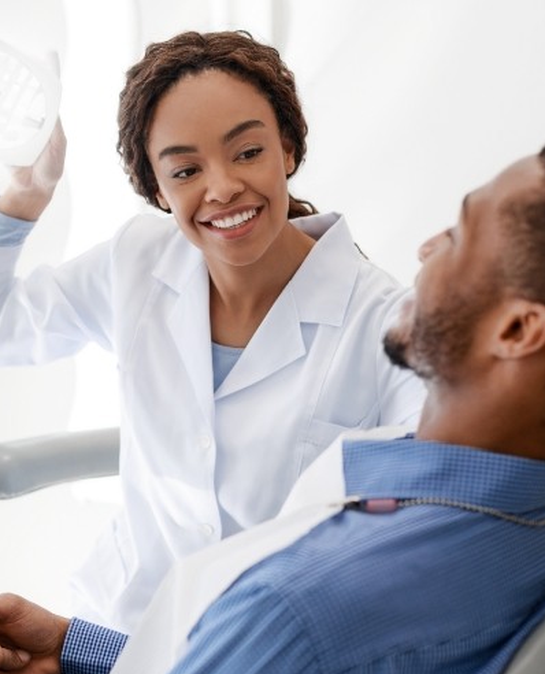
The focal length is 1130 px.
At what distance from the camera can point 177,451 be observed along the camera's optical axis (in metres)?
1.51

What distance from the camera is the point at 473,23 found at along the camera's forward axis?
206cm

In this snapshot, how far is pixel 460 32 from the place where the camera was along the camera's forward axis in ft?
6.81

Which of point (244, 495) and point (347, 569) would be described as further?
point (244, 495)

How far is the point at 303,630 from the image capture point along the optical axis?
83 cm

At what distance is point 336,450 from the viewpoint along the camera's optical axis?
1047 millimetres

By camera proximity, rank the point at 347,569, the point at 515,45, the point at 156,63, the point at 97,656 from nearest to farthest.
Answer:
the point at 347,569, the point at 97,656, the point at 156,63, the point at 515,45

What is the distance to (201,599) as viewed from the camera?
960 millimetres

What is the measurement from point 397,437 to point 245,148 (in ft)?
1.67

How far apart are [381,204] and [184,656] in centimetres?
144

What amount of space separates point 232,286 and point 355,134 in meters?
0.78

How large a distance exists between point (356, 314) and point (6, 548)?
1615mm

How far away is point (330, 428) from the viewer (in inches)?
55.8

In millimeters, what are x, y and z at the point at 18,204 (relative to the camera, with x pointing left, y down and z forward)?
(368, -191, 1632)

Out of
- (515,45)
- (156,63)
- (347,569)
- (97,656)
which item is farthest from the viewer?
(515,45)

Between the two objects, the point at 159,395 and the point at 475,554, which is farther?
the point at 159,395

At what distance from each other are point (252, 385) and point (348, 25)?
3.22ft

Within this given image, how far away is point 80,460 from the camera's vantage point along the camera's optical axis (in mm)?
1541

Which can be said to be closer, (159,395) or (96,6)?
(159,395)

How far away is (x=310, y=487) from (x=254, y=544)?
0.39ft

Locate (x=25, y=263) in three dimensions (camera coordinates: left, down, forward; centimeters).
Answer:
(56, -17, 258)

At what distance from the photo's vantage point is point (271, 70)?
4.91ft

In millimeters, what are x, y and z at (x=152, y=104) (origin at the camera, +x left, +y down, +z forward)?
(158, -306, 1486)
